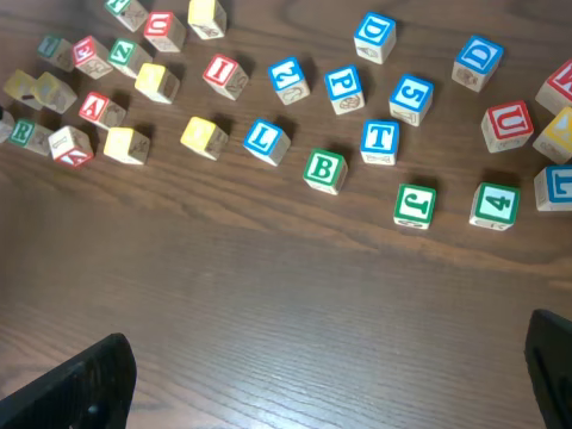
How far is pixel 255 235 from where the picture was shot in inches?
15.04

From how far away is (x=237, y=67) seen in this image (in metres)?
0.394

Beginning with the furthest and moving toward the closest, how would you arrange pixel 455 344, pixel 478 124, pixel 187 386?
1. pixel 187 386
2. pixel 478 124
3. pixel 455 344

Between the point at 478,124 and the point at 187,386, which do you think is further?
the point at 187,386

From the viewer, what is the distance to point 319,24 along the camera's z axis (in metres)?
0.409

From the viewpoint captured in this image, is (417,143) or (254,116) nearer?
(417,143)

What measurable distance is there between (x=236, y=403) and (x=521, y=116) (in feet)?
1.148

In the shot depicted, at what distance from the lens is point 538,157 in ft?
1.040

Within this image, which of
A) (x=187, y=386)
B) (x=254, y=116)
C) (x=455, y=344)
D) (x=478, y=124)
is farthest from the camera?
(x=254, y=116)

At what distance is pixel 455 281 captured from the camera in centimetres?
31.8

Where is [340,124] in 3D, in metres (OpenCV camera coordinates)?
(0.054, -0.089, 0.378)

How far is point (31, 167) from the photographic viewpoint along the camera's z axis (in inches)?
19.23

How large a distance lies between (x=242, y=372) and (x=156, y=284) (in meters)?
0.126

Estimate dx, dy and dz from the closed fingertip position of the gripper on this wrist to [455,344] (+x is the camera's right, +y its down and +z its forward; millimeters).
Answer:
(133, 73, 213)

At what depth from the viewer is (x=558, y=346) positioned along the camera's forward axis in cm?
7.7

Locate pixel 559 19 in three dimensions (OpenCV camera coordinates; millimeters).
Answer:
(254, -181, 335)

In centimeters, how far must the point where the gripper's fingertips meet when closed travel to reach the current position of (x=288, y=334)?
26.8

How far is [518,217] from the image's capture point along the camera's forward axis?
0.312 metres

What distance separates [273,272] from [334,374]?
0.348 ft

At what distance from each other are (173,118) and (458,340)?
14.36 inches

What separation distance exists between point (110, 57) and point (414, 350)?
17.28 inches

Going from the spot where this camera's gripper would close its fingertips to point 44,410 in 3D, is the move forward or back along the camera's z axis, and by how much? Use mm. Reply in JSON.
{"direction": "back", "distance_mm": 24}

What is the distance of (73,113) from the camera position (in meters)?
0.487

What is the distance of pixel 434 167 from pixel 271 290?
0.189 metres

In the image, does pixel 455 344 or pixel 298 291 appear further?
pixel 298 291

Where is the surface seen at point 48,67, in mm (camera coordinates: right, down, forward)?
(-304, -189, 517)

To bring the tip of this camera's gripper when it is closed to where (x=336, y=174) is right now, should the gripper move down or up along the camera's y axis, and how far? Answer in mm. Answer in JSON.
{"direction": "up", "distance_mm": 70}
